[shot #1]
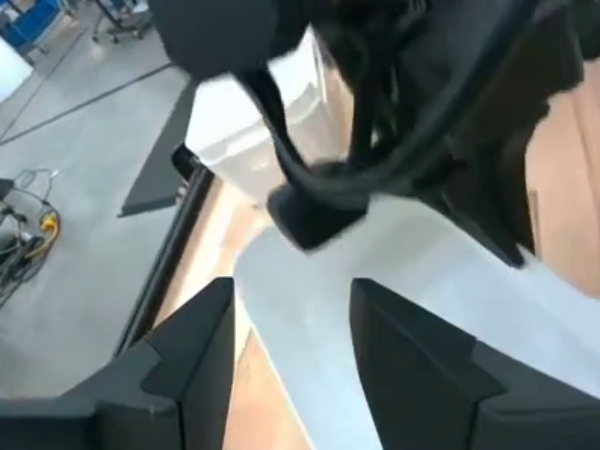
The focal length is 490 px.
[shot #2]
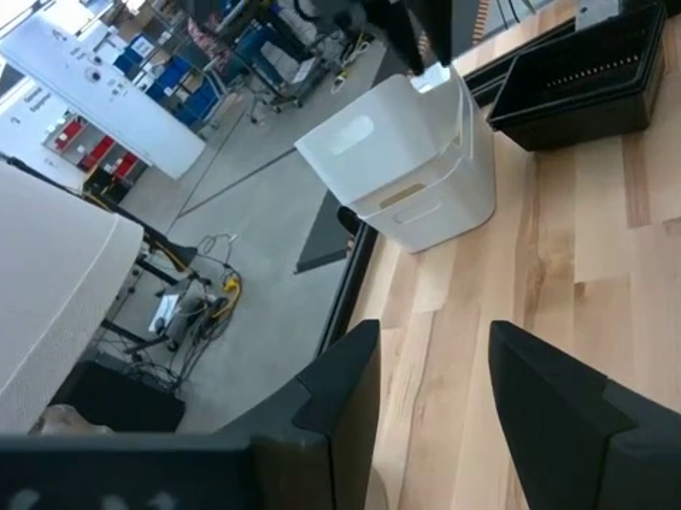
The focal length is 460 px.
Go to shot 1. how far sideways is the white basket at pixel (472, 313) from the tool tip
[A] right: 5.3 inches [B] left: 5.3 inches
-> [A]
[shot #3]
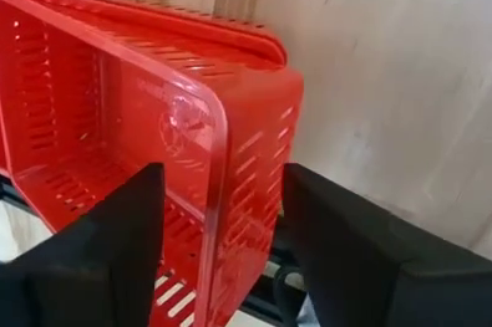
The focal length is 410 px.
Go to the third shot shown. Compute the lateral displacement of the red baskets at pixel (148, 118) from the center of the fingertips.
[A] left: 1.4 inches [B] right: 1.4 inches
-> [A]
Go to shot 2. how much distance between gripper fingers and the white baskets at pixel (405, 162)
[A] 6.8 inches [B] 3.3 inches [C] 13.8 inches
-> [C]
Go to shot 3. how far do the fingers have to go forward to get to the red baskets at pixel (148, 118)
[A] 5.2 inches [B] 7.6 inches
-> [A]
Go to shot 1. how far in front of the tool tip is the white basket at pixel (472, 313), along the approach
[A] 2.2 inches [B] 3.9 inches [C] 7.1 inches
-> [C]
